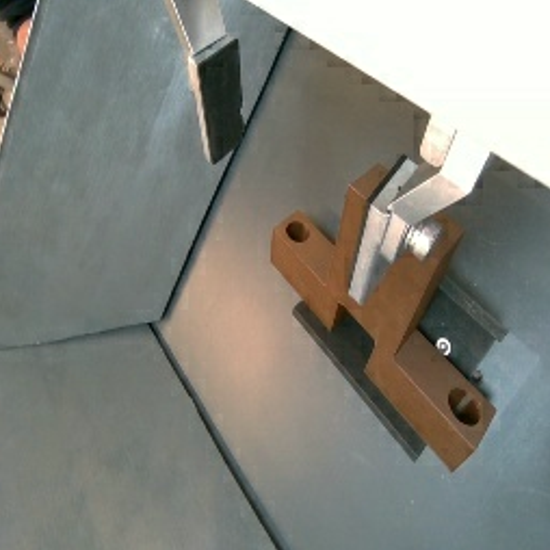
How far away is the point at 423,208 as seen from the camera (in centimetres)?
9.9

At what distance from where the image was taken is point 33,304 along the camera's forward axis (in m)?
0.385

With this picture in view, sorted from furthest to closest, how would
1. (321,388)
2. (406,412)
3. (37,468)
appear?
(37,468), (321,388), (406,412)

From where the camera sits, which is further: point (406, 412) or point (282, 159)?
point (282, 159)

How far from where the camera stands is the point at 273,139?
0.342 meters

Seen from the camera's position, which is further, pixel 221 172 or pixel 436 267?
pixel 221 172

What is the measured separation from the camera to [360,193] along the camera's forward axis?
197 mm

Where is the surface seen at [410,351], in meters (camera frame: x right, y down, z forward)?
(0.092, 0.039, 0.230)

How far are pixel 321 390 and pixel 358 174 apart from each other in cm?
14.7

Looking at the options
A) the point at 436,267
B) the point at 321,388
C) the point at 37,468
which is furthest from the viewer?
the point at 37,468

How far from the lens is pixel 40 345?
0.400m

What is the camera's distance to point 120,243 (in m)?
0.375

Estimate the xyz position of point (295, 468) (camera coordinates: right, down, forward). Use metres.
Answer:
(0.019, 0.134, 0.311)

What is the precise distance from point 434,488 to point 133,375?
31.4 centimetres

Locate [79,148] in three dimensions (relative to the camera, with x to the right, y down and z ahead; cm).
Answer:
(-20.4, -9.9, 34.5)

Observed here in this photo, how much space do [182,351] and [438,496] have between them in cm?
27.5

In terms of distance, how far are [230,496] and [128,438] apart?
4.65 inches

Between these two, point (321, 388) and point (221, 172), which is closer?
point (321, 388)

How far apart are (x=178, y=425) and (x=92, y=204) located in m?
0.203

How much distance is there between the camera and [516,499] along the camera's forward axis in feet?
0.747

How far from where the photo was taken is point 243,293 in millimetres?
351

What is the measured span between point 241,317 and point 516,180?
0.812 ft

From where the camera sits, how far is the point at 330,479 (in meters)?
0.294
